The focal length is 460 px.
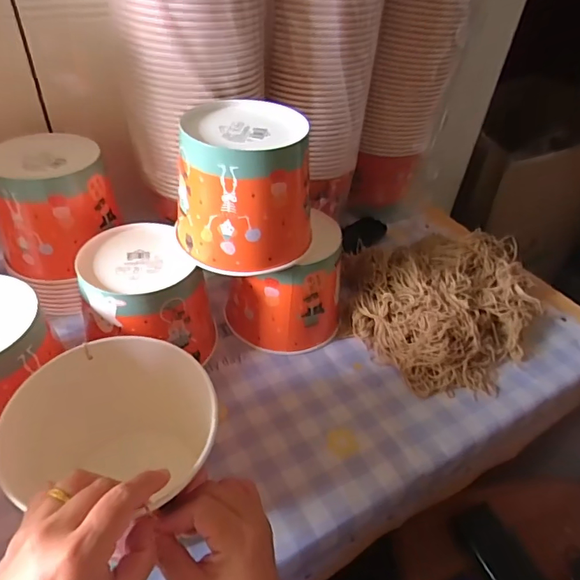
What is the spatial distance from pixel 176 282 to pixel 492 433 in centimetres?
40.6

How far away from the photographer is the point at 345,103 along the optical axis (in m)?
0.609

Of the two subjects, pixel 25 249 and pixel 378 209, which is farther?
pixel 378 209

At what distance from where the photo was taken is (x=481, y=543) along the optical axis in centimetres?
70.0

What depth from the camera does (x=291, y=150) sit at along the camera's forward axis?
456 mm

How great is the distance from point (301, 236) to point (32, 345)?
0.292 metres

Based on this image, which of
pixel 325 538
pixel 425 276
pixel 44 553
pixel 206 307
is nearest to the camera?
pixel 44 553

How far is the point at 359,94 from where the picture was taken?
640mm

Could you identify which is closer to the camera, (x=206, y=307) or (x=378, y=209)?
(x=206, y=307)

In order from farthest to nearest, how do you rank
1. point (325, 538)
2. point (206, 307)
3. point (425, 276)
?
point (425, 276) > point (206, 307) > point (325, 538)

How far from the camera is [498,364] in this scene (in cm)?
61.0

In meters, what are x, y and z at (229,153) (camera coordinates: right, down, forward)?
(-0.056, -0.127, 0.430)

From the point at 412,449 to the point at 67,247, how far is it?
47.4 cm

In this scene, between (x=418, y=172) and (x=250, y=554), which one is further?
(x=418, y=172)

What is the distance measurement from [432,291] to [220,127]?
34.2 cm

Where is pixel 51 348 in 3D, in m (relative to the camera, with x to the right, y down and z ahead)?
(-0.239, 0.059, 0.462)

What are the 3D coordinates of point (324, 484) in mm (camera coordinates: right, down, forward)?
(35, 198, 470)

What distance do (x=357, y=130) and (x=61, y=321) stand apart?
492 millimetres

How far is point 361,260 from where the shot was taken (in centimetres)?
68.6

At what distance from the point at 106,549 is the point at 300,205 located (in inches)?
14.09

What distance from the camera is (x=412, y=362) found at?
55.9 centimetres

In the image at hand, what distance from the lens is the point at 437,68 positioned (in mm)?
679

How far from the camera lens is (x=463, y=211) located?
1322 mm
